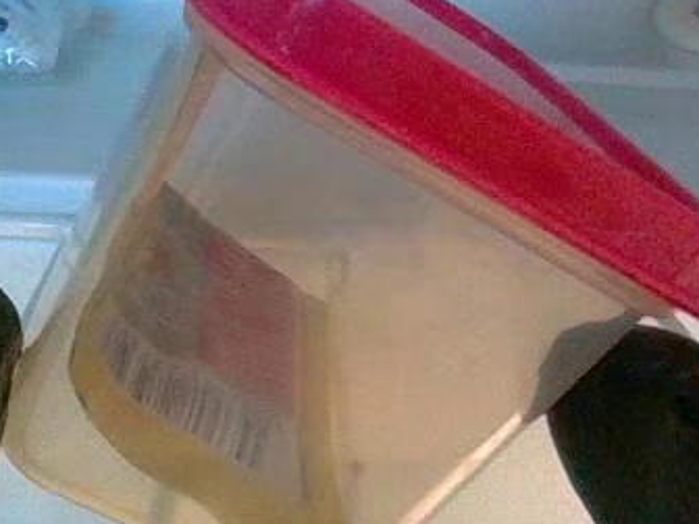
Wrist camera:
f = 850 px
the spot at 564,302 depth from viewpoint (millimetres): 88
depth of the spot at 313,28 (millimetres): 76
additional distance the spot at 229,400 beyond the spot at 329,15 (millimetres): 28
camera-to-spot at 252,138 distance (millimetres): 80
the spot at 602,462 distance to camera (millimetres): 94
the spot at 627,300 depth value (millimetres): 86
